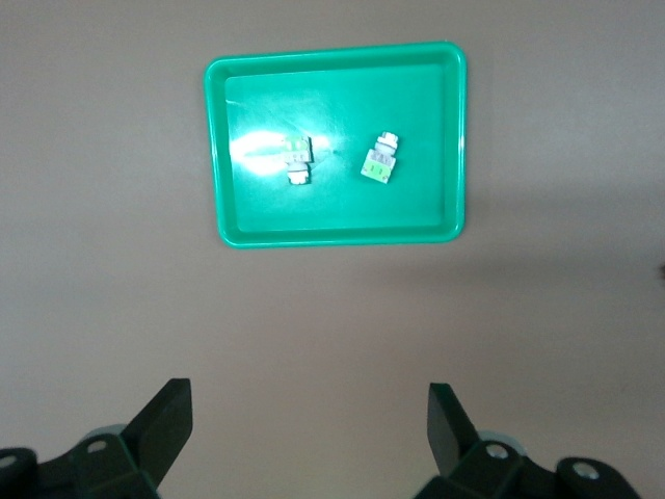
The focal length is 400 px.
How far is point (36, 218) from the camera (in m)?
0.601
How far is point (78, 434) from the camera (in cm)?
67.5
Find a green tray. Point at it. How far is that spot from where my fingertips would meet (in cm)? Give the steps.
Where the fingertips would meet: pixel (310, 406), depth ≈ 16.4 cm
Green tray: pixel (336, 98), depth ≈ 54.1 cm
Ahead = object depth - fingertip depth = 54.1 - 16.4 = 37.7 cm
Right of the fingertips ≈ 1.1 cm
Down from the fingertips ≈ -27.2 cm
Straight-line distance = sqrt(ahead^2 + right^2 + down^2) = sqrt(37.7^2 + 1.1^2 + (-27.2)^2) = 46.5 cm
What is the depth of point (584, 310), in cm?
57.9
